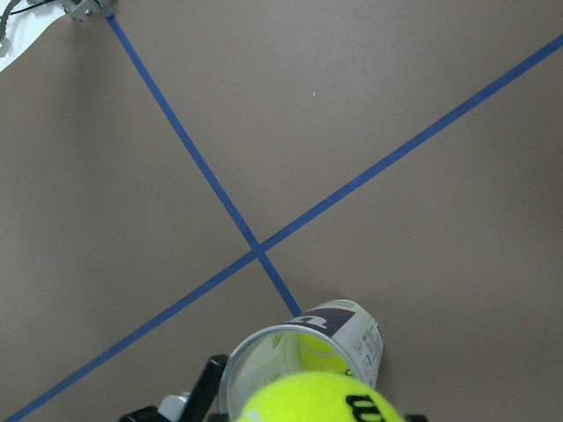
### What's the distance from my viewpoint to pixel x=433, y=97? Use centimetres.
41 cm or so.

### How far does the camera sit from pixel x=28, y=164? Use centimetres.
Roughly 51 cm.

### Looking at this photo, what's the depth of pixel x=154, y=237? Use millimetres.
Roughly 461 mm from the viewpoint.

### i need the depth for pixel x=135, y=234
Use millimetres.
It's about 467 mm away.

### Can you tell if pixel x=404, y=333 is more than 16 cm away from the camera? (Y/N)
Y

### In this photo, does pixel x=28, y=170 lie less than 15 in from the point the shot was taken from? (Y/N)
N

